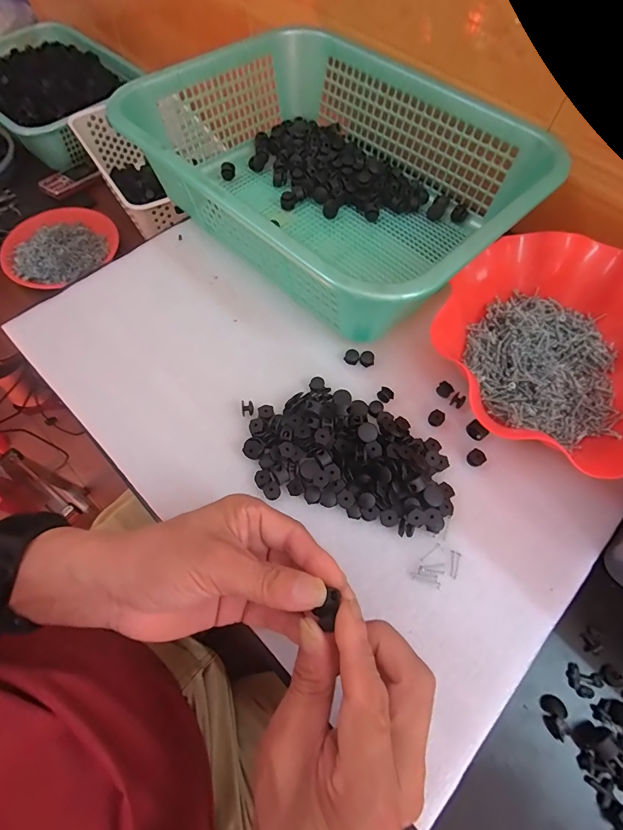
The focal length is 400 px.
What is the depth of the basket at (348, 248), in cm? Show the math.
Edge pixels: (150, 73), (433, 294)
Physical size: about 37.5 cm
Apparent size = sqrt((433 - 150)^2 + (294 - 73)^2) = 359 px
Depth = focal length * physical size / apparent size = 400 * 37.5 / 359 = 41.8 cm
